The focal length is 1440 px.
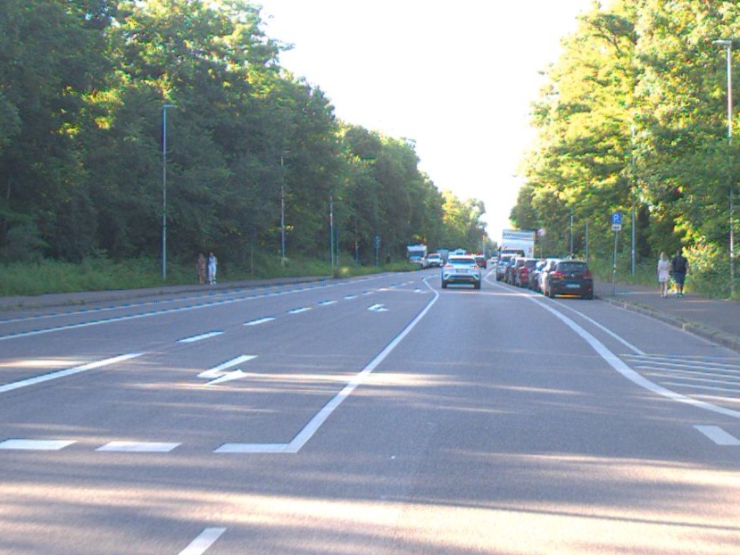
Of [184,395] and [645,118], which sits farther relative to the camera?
[645,118]

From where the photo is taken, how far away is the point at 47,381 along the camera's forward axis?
17.5 metres

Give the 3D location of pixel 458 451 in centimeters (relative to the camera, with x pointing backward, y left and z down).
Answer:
(-1143, -70, 131)

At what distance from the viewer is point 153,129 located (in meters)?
76.7

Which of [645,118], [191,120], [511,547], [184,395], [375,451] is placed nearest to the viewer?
[511,547]

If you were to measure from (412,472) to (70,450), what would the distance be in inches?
115

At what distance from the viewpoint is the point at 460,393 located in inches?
630

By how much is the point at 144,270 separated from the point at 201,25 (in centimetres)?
1602

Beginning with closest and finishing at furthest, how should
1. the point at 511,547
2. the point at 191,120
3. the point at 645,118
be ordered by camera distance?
the point at 511,547 → the point at 645,118 → the point at 191,120

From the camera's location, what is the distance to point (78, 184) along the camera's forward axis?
67.2m

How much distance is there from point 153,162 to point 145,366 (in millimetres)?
53809

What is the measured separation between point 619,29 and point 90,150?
27.1 m

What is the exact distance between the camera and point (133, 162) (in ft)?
251

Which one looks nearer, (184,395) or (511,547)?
(511,547)

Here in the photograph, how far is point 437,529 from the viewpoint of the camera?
8.24 m

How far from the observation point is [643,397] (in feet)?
53.4

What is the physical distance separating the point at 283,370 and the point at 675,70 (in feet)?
159

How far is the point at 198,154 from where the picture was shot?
78.4 m

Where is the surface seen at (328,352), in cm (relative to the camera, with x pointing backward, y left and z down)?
(-2290, 65, 112)

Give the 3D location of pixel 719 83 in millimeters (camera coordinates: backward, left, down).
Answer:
(-54665, -13508, -7179)

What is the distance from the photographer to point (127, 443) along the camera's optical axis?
12004mm

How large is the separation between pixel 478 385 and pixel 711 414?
326cm
